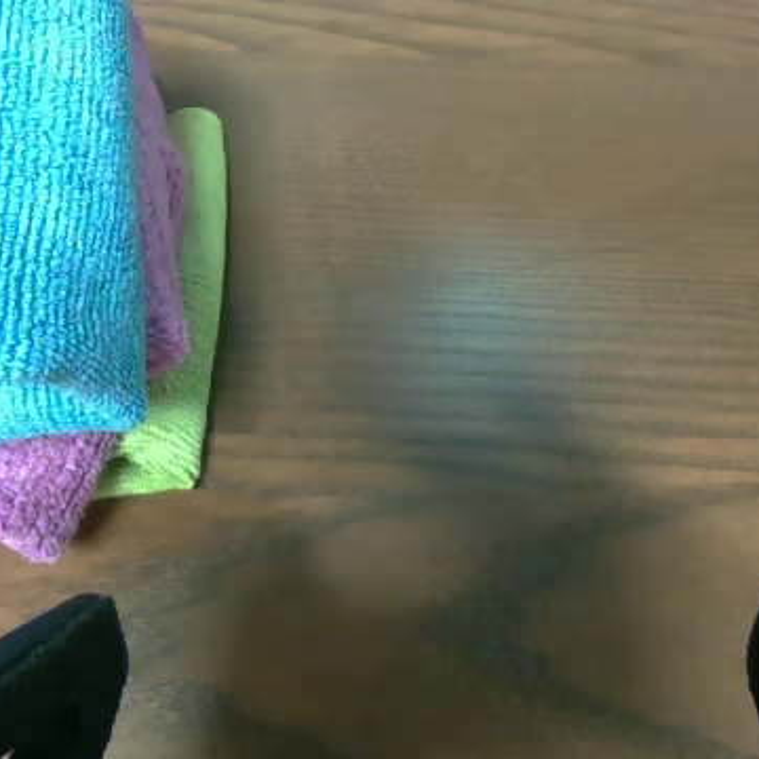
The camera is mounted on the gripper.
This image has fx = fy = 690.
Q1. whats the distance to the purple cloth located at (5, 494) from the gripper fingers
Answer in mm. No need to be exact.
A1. Roughly 99 millimeters.

